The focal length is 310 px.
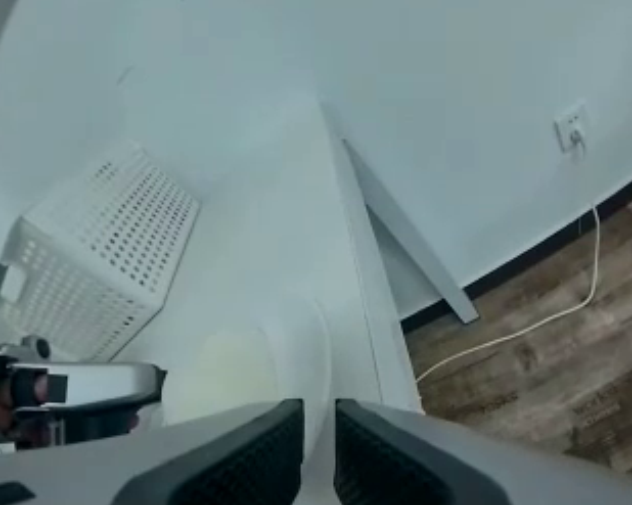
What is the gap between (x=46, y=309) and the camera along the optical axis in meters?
0.34

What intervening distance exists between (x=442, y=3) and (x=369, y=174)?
34.4 cm

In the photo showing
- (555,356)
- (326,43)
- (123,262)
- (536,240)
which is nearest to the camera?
(123,262)

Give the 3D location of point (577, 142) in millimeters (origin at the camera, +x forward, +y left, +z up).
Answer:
(567, -611, 254)

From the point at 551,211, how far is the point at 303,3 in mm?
755

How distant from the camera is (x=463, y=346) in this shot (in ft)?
2.68

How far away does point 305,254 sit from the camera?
0.21m

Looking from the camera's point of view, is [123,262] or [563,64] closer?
[123,262]

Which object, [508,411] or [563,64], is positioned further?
[508,411]

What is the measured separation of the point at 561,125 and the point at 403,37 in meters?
0.41

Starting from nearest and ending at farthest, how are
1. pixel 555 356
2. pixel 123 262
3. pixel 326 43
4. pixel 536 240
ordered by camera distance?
pixel 123 262 → pixel 326 43 → pixel 555 356 → pixel 536 240

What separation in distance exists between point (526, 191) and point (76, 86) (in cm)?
100.1

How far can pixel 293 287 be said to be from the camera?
19.3 cm

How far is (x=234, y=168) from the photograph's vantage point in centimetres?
58.5

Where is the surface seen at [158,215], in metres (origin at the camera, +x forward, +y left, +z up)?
(0.492, 0.269, 0.062)

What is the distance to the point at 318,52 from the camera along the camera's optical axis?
0.47 meters

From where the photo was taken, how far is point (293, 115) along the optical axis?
53.2cm

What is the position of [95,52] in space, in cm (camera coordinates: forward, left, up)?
(42.7, 40.1, 35.9)

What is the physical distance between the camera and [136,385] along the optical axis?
0.17 metres

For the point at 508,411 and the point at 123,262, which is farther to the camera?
the point at 508,411

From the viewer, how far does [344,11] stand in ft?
1.39

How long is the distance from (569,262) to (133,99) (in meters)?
1.13

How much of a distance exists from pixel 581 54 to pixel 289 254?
28.44 inches
